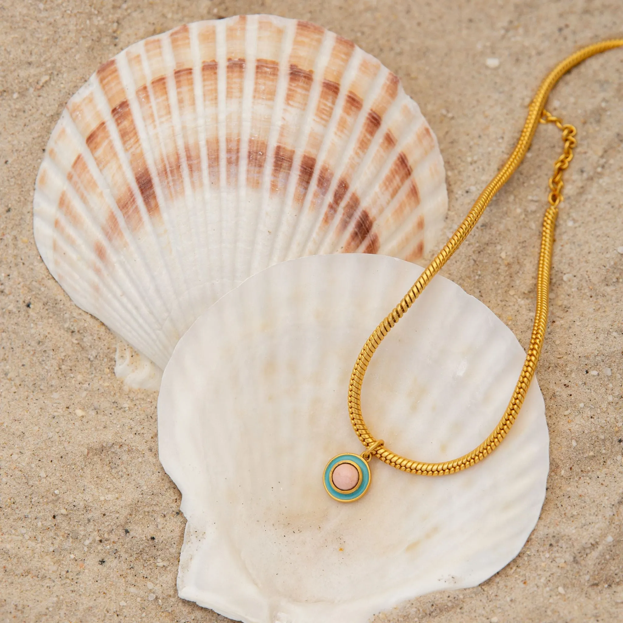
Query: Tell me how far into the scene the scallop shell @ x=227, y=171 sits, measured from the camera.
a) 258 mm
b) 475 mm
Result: a) 258 mm
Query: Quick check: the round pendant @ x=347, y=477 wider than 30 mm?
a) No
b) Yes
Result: a) No
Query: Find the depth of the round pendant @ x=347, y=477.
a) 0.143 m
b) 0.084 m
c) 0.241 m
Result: c) 0.241 m
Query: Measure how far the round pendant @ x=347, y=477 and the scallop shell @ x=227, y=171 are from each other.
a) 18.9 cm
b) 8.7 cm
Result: b) 8.7 cm
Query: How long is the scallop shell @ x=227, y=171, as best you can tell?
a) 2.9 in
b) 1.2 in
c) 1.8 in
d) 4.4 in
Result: d) 4.4 in
